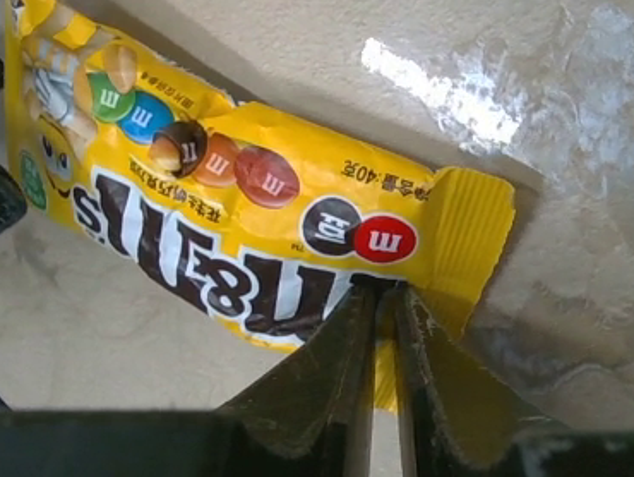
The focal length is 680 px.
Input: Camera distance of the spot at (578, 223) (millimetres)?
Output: 124 mm
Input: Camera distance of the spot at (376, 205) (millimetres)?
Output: 132 mm
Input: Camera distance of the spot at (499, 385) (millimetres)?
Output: 89 mm
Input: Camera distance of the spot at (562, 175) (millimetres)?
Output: 124 mm
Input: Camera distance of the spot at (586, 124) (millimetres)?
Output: 119 mm
